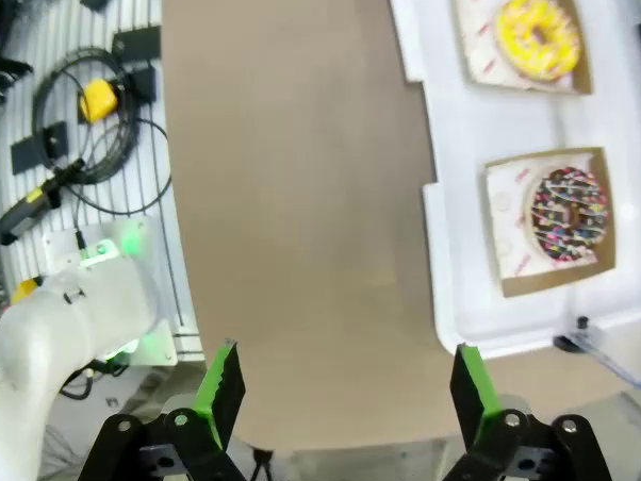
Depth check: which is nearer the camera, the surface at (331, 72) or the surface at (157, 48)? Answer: surface at (331, 72)
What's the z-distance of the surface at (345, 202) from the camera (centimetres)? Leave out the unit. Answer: 38.0
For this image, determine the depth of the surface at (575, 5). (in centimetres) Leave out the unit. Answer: 29.3
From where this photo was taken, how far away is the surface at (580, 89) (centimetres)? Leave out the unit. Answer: 31.5
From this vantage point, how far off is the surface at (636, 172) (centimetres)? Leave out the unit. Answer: 33.5
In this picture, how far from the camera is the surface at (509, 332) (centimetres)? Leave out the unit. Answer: 37.0
